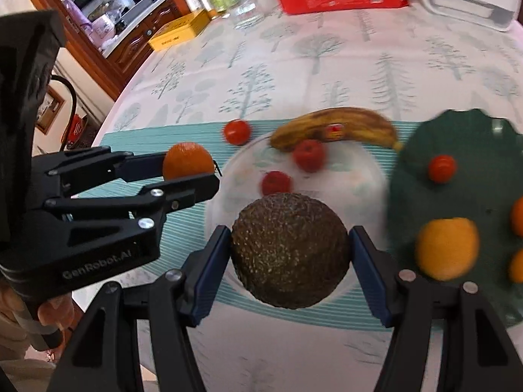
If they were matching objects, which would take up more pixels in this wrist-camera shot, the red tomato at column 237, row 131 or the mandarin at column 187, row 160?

the mandarin

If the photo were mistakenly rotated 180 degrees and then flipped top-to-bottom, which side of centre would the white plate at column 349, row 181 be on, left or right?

left

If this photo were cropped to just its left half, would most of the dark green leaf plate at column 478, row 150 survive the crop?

no

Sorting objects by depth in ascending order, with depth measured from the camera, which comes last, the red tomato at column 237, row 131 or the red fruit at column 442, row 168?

the red tomato

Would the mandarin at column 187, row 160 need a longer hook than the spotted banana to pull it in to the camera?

no

